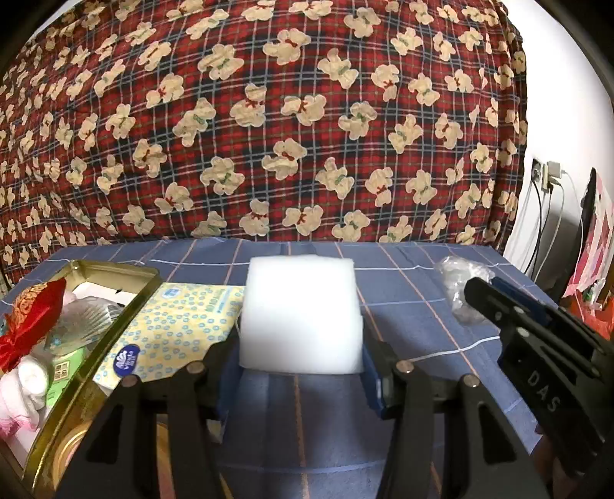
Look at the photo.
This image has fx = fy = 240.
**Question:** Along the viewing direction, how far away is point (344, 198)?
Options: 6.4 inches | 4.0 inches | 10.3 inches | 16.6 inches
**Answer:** 16.6 inches

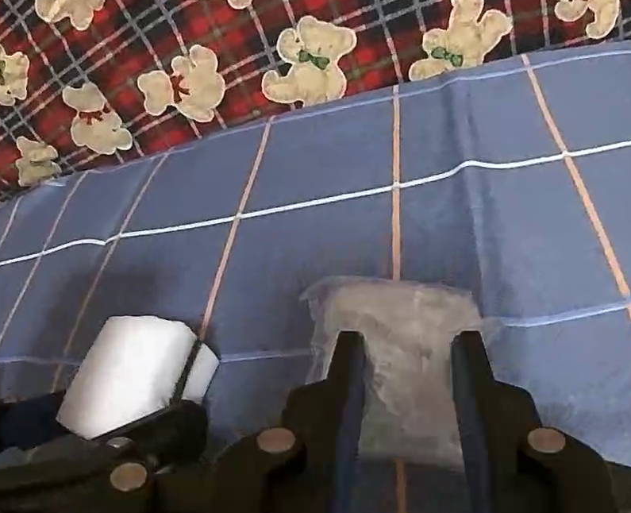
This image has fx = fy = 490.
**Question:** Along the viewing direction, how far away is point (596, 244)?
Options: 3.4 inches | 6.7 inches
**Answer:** 6.7 inches

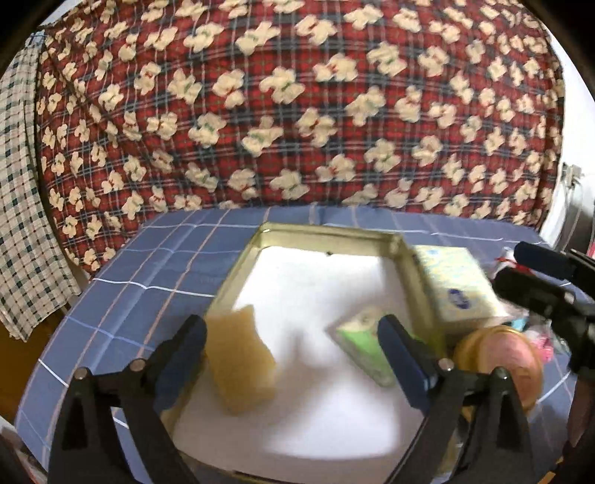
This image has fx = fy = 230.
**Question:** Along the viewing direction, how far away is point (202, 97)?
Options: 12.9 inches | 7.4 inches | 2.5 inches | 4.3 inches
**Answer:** 12.9 inches

